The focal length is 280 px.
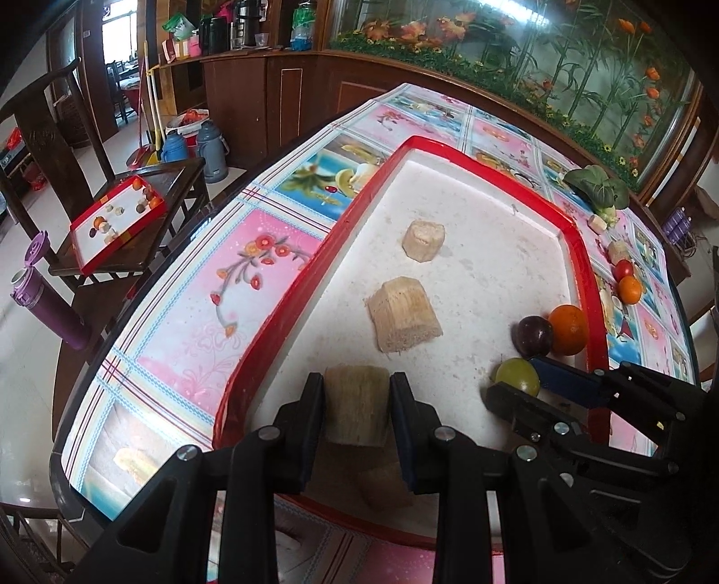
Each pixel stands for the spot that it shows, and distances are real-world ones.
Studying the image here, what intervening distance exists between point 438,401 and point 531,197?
230 mm

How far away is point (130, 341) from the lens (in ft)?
0.36

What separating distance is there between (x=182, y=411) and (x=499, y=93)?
139.1 centimetres

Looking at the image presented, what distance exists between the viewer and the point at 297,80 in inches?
37.04

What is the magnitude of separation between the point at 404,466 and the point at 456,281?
0.427 feet

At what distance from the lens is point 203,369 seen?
0.12 metres

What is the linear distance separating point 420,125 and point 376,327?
12.91 inches

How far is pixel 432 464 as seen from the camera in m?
0.07

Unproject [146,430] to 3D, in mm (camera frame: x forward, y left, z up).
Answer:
(95, 101, -58)

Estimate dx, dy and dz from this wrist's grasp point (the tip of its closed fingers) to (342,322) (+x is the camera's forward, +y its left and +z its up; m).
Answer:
(0.015, 0.007, 0.028)

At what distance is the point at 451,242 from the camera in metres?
0.19

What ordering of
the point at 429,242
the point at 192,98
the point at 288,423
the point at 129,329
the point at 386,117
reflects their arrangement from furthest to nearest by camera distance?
1. the point at 192,98
2. the point at 386,117
3. the point at 429,242
4. the point at 129,329
5. the point at 288,423

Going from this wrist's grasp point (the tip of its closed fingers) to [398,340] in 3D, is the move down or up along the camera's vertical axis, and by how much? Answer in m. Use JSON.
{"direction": "up", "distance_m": 0.020}

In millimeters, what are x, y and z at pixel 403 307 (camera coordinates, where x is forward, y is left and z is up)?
(126, -22, 1)

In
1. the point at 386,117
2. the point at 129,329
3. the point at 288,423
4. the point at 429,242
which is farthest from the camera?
the point at 386,117

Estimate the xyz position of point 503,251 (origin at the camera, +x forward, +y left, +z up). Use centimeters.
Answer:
(20.0, -12.1, 4.7)

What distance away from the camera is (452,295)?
0.17 m

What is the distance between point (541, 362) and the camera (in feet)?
0.42

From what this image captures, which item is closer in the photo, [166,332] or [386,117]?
[166,332]

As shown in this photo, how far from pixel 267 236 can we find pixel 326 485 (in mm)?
143

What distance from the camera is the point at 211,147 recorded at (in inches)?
43.21

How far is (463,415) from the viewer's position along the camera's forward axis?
0.419 ft

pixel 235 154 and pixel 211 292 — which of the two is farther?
pixel 235 154

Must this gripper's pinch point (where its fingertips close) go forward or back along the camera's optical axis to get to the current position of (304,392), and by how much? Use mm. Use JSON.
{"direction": "back", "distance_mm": 32}

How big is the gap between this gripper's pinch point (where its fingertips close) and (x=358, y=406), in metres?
0.03

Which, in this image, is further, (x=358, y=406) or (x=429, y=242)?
(x=429, y=242)

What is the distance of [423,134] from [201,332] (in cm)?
33.9
